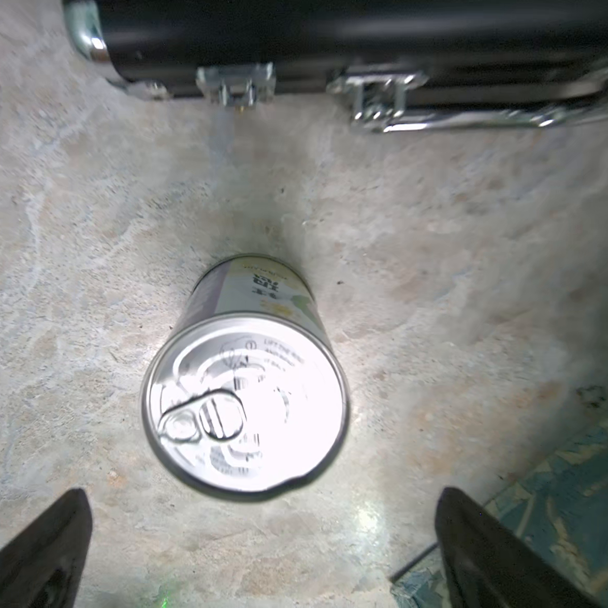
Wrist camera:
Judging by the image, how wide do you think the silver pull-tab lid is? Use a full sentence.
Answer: The real-world width of the silver pull-tab lid is close to 7.2 centimetres.
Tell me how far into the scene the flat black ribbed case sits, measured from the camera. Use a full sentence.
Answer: The range from the camera to the flat black ribbed case is 10.6 centimetres.
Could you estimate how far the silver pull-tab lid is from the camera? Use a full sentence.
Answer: The photo places the silver pull-tab lid at a depth of 12.2 centimetres.
